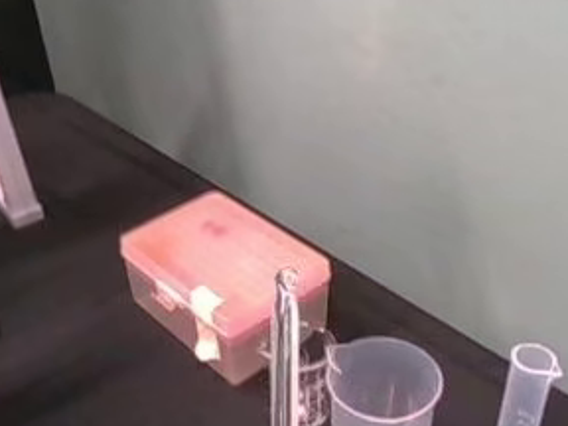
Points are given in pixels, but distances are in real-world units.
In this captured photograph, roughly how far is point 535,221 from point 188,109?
23.65 inches

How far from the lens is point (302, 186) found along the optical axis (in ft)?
3.432

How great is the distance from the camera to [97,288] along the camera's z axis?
1.802ft

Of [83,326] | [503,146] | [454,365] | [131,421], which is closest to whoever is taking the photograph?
[131,421]

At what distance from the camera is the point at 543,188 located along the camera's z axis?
743 mm

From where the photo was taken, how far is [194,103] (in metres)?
1.172

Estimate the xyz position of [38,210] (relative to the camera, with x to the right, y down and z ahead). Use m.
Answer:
(-0.201, -0.002, 0.622)

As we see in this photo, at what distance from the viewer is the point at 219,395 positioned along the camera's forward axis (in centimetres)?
46.4

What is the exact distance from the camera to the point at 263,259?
0.486m

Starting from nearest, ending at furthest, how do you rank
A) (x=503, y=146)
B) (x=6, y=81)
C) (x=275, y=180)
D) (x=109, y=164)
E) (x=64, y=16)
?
1. (x=109, y=164)
2. (x=503, y=146)
3. (x=6, y=81)
4. (x=275, y=180)
5. (x=64, y=16)

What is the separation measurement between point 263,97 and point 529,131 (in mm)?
402

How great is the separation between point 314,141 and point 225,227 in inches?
19.11

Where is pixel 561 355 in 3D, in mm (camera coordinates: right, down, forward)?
(284, 148, 814)

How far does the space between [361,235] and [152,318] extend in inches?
20.01

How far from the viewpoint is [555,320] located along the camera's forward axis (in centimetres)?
80.2

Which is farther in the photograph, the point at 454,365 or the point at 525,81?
the point at 525,81

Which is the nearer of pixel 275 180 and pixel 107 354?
pixel 107 354

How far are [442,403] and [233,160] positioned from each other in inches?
29.30

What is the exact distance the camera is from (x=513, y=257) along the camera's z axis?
80.9cm

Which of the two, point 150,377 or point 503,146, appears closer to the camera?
point 150,377

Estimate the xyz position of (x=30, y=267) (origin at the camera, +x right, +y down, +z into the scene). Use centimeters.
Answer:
(-19.2, 4.1, 57.5)

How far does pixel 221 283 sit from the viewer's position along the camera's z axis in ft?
1.541

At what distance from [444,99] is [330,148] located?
20.8cm
